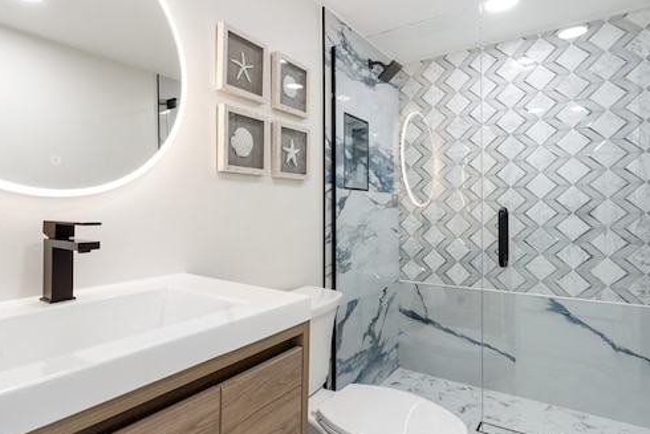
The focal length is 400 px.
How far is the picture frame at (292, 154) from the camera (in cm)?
181.6
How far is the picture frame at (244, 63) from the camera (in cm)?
154.2
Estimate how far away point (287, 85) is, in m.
1.807
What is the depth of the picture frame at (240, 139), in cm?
154.5
